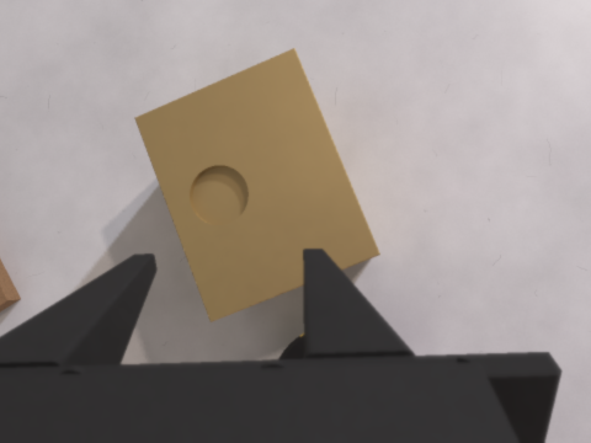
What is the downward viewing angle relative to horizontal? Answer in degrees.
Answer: Approximately 82 degrees
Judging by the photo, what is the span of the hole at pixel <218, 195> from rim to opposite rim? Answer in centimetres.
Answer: Approximately 2.9 centimeters
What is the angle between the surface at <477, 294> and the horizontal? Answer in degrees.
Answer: Approximately 0 degrees
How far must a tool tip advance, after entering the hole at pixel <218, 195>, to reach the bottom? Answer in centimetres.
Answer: Approximately 0.5 centimeters
